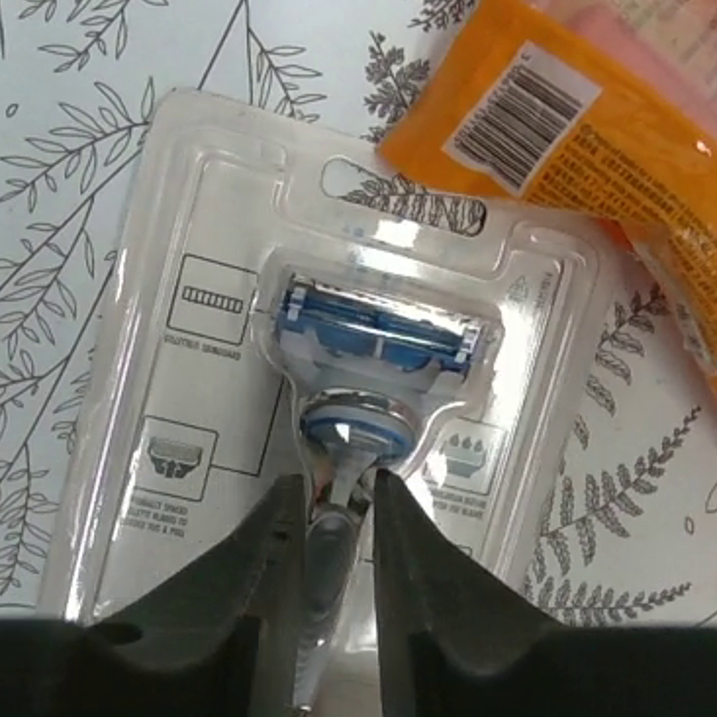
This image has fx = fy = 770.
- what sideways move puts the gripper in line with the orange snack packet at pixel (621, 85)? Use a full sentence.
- The left/right displacement of the orange snack packet at pixel (621, 85) relative to the tool tip is 5.0 cm right.
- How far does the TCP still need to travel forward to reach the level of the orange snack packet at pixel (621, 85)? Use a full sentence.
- Ignoring sideways offset, the orange snack packet at pixel (621, 85) is ahead of the fingertips along the gripper's axis by 4.6 cm.
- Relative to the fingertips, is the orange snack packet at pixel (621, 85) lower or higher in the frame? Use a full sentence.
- In the frame, the orange snack packet at pixel (621, 85) appears higher than the fingertips.
